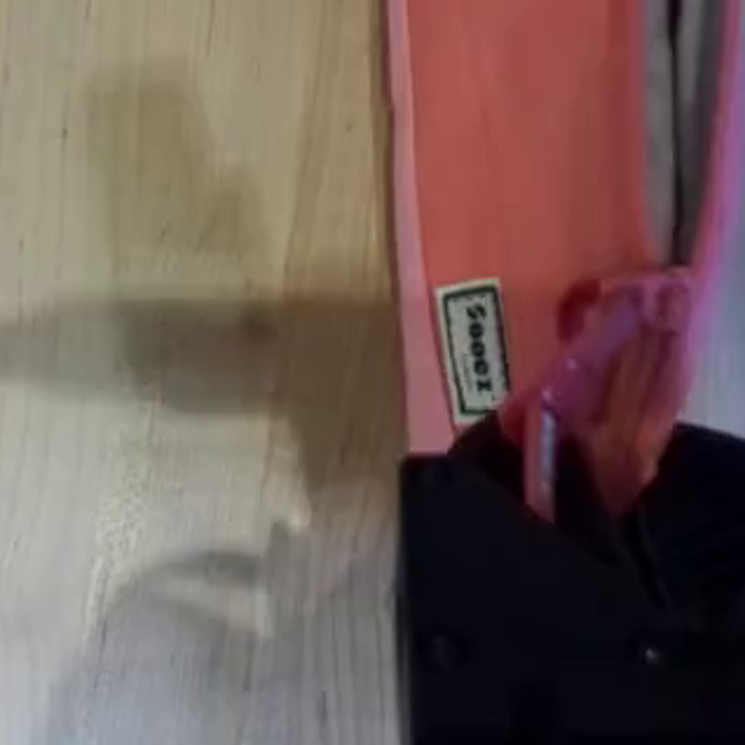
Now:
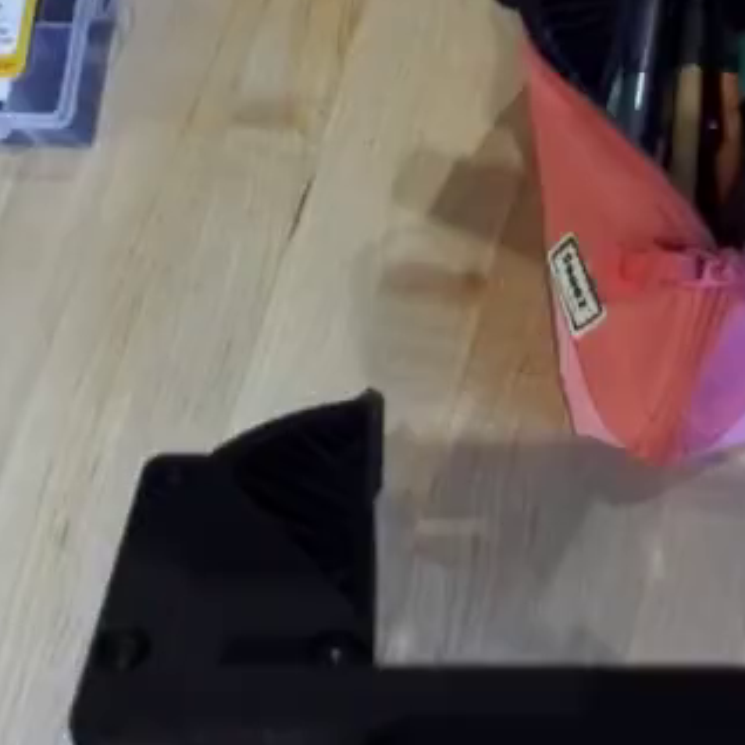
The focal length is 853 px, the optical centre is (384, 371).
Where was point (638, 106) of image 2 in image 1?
moved
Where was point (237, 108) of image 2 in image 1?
out of view
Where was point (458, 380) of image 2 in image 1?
[260, 474]
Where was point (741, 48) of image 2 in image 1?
moved
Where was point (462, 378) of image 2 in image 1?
[265, 470]
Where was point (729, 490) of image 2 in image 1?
hidden
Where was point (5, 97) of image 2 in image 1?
out of view
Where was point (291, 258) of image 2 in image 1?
out of view
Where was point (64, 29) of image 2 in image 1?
out of view
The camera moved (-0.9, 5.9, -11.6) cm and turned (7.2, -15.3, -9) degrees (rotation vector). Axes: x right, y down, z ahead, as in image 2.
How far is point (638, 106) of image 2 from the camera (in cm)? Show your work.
In image 1: it moved, so can't triangulate
Depth by eye ≈ 33.8 cm
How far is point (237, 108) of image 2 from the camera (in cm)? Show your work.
In image 1: out of view, so can't triangulate
Depth by eye ≈ 40.2 cm
